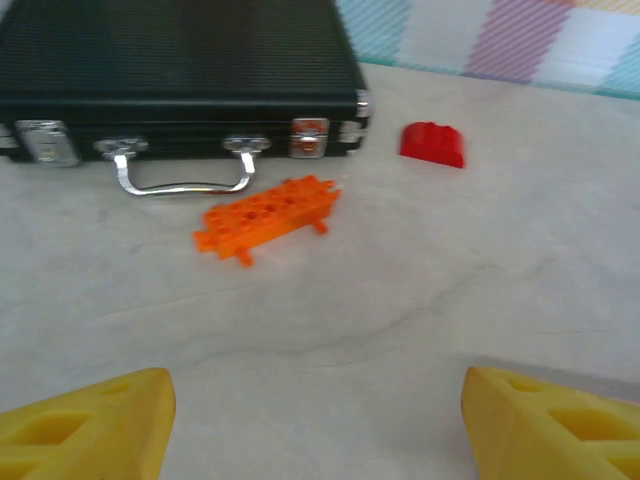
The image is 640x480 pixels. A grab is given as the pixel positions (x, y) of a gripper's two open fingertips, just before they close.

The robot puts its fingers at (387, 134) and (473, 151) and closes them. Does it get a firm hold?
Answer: Yes

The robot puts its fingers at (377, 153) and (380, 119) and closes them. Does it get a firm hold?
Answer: No

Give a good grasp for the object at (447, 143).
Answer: [[391, 127], [477, 165]]

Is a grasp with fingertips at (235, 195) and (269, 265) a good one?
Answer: Yes

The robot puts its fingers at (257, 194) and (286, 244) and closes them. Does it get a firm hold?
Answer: Yes

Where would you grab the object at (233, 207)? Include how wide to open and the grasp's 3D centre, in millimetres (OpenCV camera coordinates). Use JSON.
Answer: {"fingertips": [[266, 184], [305, 243]], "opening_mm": 66, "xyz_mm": [-23, -23, 309]}

